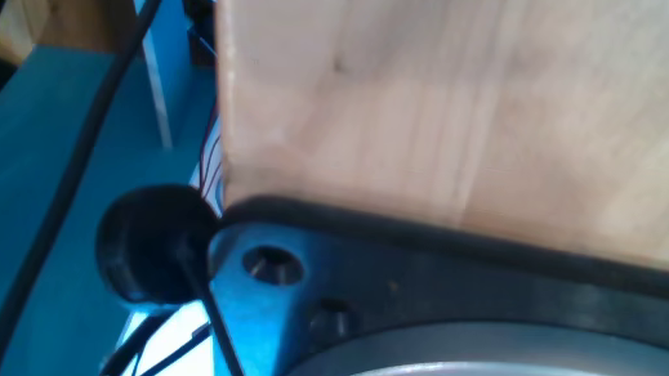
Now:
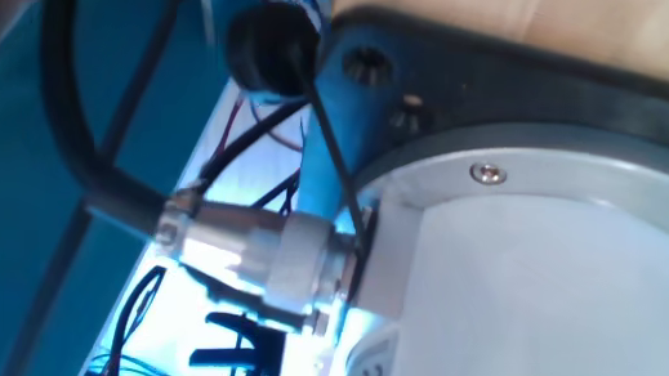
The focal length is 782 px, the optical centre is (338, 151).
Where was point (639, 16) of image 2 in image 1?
[598, 199]
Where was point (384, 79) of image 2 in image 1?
[295, 278]
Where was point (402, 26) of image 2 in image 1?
[308, 221]
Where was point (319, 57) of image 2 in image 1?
[211, 259]
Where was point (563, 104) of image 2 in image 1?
[518, 302]
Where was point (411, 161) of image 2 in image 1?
[339, 374]
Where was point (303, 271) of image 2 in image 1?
out of view
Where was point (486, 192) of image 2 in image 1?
out of view
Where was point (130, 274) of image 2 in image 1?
out of view
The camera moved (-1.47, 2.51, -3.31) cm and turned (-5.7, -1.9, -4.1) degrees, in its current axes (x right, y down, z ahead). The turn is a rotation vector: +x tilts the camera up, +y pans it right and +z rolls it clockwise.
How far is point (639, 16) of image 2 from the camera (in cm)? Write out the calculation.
In image 1: (598, 199)
Lens distortion: small
With the camera's turn undone = (598, 199) rotated by (5.7, 1.9, 4.1) degrees = (625, 141)
Parallax in y = 141 − 16 = 125 px
Pixels from centre = 141 − 151 = -10 px
Depth = (focal length × move down − pixels from centre × move ahead) / parallax = (782 × 2.51 − (-10) × (-3.31)) / 125 = (1962.82 − 33.1) / 125 = 1929.72 / 125 = 15.4 cm
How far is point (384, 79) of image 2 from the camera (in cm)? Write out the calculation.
In image 1: (295, 278)
Lens distortion: small
With the camera's turn undone = (295, 278) rotated by (5.7, 1.9, 4.1) degrees = (315, 197)
Parallax in y = 197 − 79 = 118 px
Pixels from centre = 197 − 151 = 46 px
Depth = (focal length × move down − pixels from centre × move ahead) / parallax = (782 × 2.51 − 46 × (-3.31)) / 118 = (1962.82 − (-152.26)) / 118 = 2115.08 / 118 = 17.9 cm
